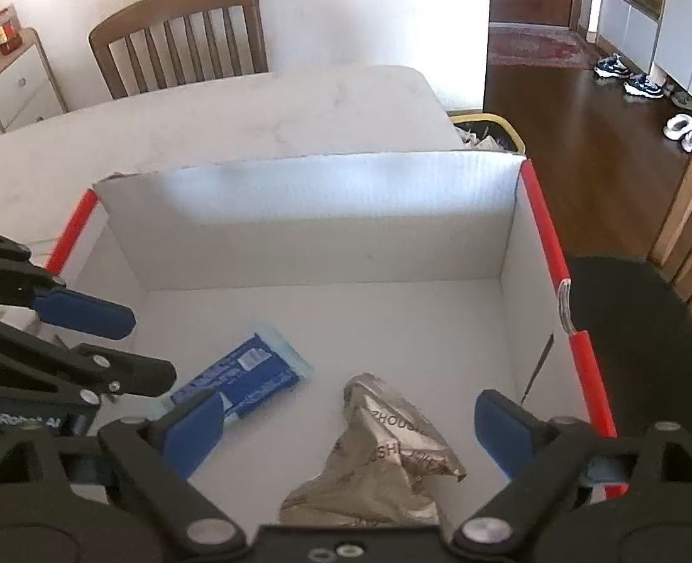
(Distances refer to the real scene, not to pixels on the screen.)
Straight-line distance, point [480, 70] to point [494, 107]: 67.8 cm.
The depth at point [480, 70] is 119.6 cm.
The camera sees point [121, 120] at a depth of 54.4 cm.
From the lens, point [424, 437] is about 21.8 cm away.
